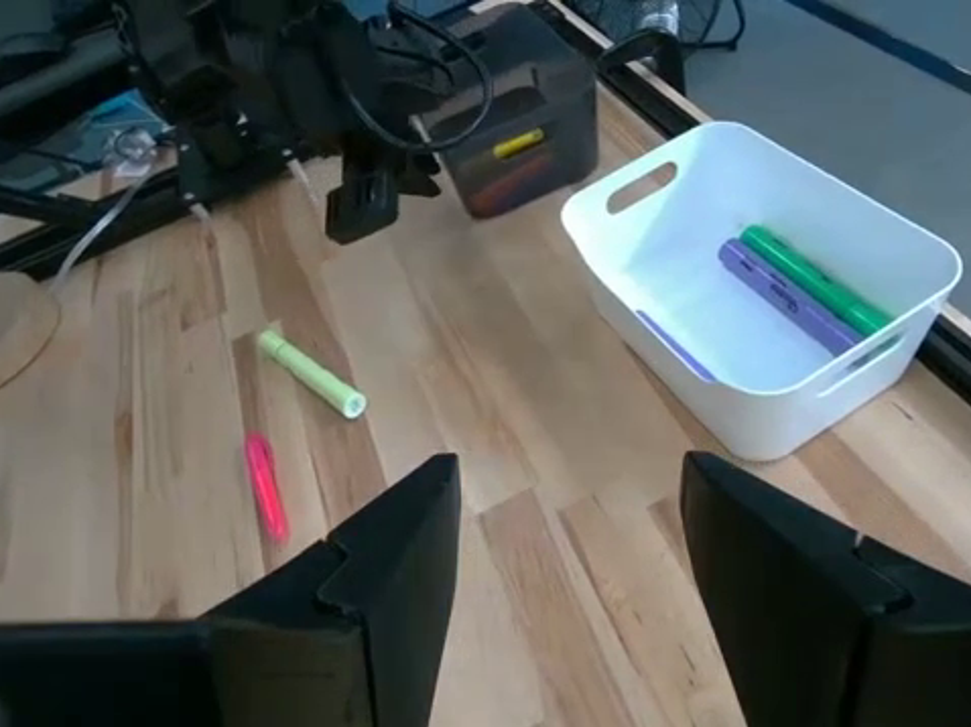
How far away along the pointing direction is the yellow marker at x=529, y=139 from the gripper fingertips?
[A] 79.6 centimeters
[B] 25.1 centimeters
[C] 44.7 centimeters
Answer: [C] 44.7 centimeters
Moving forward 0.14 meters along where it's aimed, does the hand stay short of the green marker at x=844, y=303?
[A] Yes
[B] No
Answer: [A] Yes
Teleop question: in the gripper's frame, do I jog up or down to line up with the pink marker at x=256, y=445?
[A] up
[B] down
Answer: [B] down
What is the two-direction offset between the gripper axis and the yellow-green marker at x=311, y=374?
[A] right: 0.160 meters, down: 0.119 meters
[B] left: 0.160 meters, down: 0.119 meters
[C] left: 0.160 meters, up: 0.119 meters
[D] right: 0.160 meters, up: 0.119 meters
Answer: [B] left: 0.160 meters, down: 0.119 meters
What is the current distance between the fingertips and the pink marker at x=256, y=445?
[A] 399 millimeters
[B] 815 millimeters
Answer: [A] 399 millimeters
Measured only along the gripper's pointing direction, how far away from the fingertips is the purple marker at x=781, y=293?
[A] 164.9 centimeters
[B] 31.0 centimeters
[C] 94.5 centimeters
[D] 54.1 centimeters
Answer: [B] 31.0 centimeters
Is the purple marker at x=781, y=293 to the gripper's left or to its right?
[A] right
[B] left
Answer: [A] right
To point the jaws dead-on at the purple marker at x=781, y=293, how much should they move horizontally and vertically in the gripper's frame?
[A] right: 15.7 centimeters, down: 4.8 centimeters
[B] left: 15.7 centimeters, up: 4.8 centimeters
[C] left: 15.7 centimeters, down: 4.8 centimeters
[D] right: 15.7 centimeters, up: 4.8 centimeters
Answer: [A] right: 15.7 centimeters, down: 4.8 centimeters
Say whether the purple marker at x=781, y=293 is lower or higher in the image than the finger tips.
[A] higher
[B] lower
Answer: [A] higher
